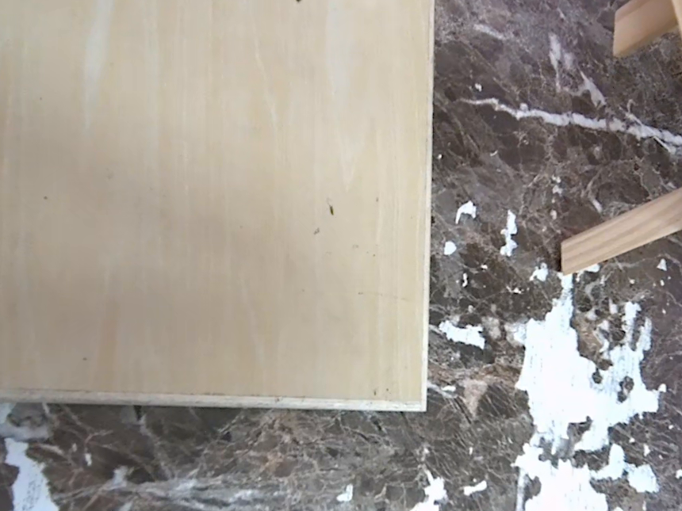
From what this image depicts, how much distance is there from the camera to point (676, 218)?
207mm

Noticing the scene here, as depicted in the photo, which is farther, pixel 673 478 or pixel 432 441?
pixel 673 478

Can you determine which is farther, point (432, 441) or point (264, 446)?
point (432, 441)

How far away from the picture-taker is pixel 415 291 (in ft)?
0.689

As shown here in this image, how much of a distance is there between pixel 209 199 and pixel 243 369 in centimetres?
5.4

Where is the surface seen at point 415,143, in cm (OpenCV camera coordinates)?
(3.1, -4.1, 22.3)

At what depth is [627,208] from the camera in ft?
0.907

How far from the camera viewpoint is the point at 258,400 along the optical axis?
0.177 metres

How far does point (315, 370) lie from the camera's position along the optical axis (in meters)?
0.188

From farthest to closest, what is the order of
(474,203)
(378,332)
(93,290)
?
(474,203) > (378,332) > (93,290)

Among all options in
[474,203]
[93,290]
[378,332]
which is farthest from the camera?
[474,203]

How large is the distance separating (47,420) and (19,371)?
0.055 ft

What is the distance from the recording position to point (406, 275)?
21.0cm

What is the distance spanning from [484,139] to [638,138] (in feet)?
0.349

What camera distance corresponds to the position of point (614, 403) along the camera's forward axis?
248mm

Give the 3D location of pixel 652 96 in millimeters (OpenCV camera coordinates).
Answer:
(176, -82, 302)

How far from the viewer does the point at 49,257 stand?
6.53 inches

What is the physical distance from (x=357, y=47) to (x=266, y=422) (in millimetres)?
139

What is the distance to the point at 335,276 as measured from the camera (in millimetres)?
198

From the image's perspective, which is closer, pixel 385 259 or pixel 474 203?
pixel 385 259

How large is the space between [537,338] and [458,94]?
0.109 meters

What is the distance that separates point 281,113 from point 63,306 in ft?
0.310

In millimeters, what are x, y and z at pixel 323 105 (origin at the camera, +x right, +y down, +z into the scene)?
(-5, -50, 210)
